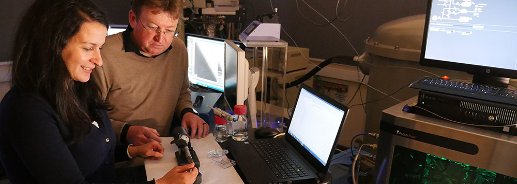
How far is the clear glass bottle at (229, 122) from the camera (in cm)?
153.8
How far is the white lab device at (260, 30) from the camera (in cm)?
168.2
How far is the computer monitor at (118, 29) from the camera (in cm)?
256.2
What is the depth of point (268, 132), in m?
1.520
